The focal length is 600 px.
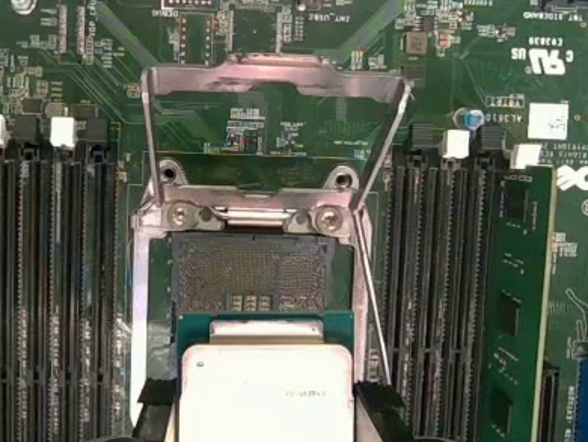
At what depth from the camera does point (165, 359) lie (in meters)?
0.194

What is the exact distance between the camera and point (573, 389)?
0.216 metres

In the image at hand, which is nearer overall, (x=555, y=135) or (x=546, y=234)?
(x=546, y=234)

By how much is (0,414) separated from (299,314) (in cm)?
11.2

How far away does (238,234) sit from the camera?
0.621ft

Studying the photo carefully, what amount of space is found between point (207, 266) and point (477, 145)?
9.0cm

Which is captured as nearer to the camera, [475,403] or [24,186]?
[24,186]

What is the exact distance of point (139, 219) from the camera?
0.607ft

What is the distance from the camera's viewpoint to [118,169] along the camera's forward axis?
0.605 ft

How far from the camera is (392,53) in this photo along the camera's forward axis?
191 millimetres

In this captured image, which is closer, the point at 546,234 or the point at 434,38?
the point at 546,234

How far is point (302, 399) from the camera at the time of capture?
143 millimetres

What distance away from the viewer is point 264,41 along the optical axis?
7.30 inches

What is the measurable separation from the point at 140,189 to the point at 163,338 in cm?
4.9

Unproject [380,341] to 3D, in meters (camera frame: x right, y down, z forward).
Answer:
(0.028, 0.039, 0.200)

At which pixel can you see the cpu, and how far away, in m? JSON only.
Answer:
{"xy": [266, 427], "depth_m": 0.142}

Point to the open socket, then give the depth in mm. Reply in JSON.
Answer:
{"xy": [249, 272], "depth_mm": 191}

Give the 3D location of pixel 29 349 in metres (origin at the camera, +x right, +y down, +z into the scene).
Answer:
(-0.085, 0.041, 0.187)

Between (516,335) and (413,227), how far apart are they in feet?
0.143
